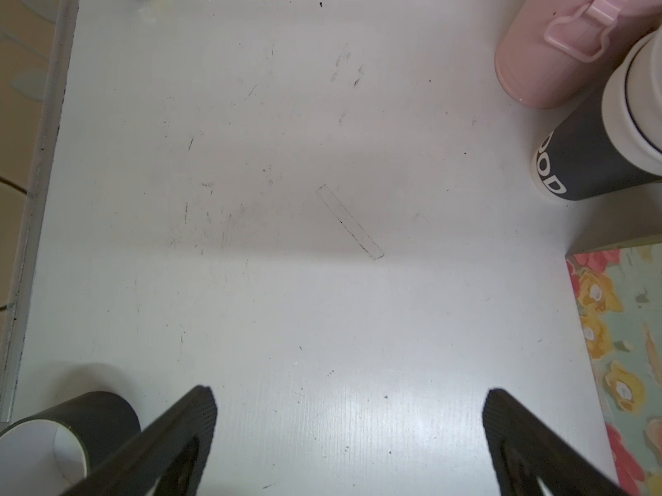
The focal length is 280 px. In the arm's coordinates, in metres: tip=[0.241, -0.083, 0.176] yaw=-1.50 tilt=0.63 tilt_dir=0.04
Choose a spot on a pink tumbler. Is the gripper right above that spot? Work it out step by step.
Pink tumbler: pixel (567, 40)
Spot straight below the gripper: (345, 335)
Offset right in the picture ≈ 0.170 m
Offset up in the picture ≈ 0.217 m
Picture right, in the arm's axes = (cos(yaw), sin(yaw)) = (cos(-1.50), sin(-1.50)) = (0.071, -0.997)
Picture up, in the arm's axes = (-sin(yaw), cos(yaw)) = (0.997, 0.071)
Move = offset right × picture right + offset up × picture up = 0.170 × (0.071, -0.997) + 0.217 × (0.997, 0.071) = (0.228, -0.154) m
Target = tip + move = (0.241, -0.083) + (0.228, -0.154) = (0.469, -0.237) m
Distance to move = √(0.228² + (-0.154)²) = 0.275 m
Lined up (within 0.02 m)? 0.275 ≥ 0.02, so no
